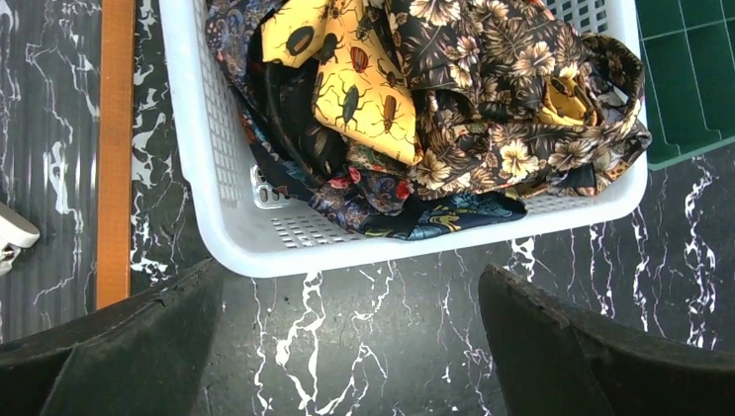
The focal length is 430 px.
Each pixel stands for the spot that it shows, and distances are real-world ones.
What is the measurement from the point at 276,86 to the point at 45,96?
176 millimetres

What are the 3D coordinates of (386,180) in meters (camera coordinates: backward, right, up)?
(-0.295, 0.013, 0.019)

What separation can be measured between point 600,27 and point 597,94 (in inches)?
3.51

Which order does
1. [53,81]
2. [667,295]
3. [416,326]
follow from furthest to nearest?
[667,295] > [416,326] > [53,81]

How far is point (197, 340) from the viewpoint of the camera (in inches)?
4.84

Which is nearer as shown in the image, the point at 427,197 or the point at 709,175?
the point at 427,197

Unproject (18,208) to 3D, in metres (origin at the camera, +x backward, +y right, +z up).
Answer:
(-0.292, -0.247, 0.000)

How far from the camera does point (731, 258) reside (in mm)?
546

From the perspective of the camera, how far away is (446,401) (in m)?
0.404

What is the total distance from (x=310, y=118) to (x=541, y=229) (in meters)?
0.185

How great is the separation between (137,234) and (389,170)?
197 millimetres

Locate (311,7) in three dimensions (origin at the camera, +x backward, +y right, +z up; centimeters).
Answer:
(-26.5, -3.5, 12.4)

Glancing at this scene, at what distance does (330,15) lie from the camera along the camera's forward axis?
0.857ft

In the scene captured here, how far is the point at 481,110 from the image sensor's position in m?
0.308

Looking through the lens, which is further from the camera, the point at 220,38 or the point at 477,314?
the point at 477,314

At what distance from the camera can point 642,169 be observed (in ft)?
1.146

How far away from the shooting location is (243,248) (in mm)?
248

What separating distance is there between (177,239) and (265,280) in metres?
0.076

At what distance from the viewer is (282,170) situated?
0.321m

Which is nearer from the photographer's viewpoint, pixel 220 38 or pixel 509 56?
pixel 220 38

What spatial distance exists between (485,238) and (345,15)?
0.564 ft

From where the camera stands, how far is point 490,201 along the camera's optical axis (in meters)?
0.319

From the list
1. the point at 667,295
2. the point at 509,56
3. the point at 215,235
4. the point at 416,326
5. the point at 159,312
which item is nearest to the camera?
the point at 159,312
